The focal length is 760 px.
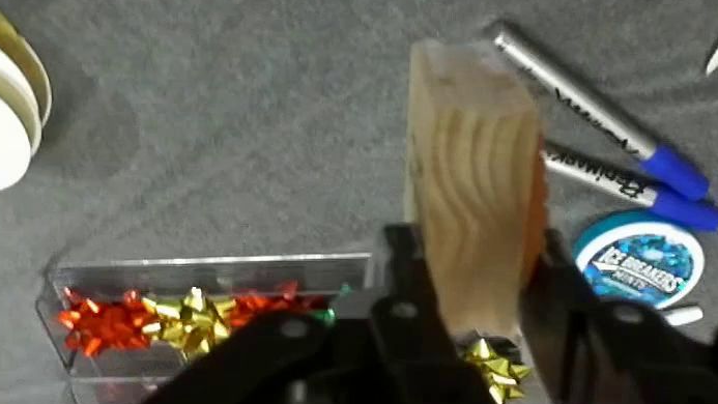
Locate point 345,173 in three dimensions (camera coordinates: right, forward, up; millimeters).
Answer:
(-9, 476, 18)

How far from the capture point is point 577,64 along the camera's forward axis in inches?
16.63

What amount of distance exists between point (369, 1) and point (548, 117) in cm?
12.6

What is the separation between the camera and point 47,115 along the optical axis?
0.447 m

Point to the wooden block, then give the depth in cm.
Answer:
(475, 183), 15.5 cm

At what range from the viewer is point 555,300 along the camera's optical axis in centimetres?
14.9

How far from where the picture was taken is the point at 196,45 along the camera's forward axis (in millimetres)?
422

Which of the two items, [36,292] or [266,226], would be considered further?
[36,292]

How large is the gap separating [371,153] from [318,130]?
0.036 metres

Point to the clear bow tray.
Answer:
[237,273]

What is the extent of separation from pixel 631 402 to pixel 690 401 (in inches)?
0.44

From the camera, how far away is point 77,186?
1.605ft

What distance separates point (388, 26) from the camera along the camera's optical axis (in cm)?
41.0

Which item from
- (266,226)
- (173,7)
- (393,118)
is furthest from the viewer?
(266,226)

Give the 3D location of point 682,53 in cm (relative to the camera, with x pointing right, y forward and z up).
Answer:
(17.5, 41.7, 8.1)

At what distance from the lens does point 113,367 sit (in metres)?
0.587

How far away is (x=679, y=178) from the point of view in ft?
1.509

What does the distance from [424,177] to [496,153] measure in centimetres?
1.5

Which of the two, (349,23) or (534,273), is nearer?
(534,273)
